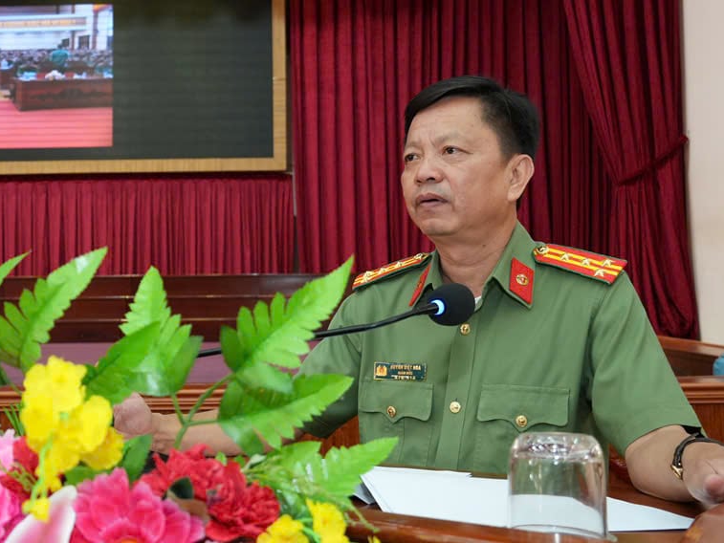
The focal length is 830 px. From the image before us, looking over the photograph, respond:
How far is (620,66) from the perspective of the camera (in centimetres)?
458

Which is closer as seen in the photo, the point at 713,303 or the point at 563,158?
the point at 713,303

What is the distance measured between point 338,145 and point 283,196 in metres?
0.51

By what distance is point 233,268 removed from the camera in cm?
574

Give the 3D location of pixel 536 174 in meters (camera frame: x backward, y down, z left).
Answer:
(-5.42, -0.64, -1.14)

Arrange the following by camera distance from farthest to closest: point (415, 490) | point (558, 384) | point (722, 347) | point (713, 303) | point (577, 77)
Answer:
1. point (577, 77)
2. point (713, 303)
3. point (722, 347)
4. point (558, 384)
5. point (415, 490)

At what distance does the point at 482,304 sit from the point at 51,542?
3.48 feet

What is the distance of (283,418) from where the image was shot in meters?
0.45

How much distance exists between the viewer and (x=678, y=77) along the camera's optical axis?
447 centimetres

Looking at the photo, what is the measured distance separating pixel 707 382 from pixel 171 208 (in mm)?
4375

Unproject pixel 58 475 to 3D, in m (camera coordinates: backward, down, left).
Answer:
(-0.44, 0.11, 0.16)

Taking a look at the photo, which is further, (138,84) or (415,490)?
(138,84)

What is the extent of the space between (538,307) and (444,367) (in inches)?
7.4

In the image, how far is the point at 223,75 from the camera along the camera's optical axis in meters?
5.66

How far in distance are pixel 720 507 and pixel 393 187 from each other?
195 inches

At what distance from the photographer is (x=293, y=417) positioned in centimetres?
45

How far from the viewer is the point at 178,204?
5765mm

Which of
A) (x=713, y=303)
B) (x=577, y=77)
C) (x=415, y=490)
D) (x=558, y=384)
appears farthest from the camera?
(x=577, y=77)

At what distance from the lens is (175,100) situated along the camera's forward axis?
5.66m

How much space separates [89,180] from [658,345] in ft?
16.9

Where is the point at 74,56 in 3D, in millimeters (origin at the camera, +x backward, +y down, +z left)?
(-5705, -1459, 1955)

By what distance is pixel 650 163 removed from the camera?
14.6 feet

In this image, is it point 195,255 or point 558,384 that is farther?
point 195,255
